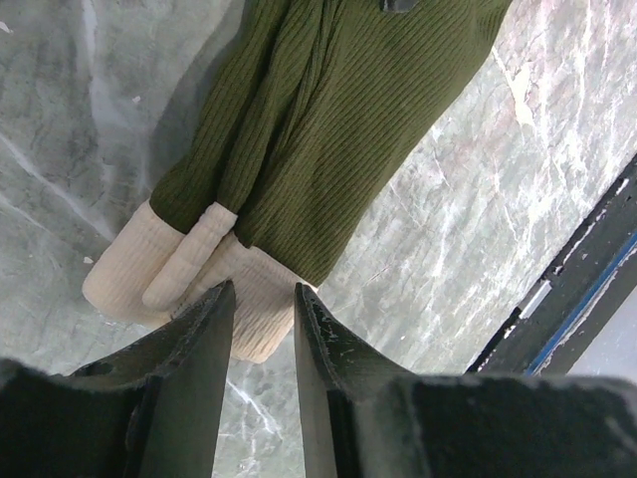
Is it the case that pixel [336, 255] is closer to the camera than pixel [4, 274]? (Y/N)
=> N
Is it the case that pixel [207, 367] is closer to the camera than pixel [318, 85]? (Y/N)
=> Y
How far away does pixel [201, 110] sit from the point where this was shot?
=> roughly 13.1cm
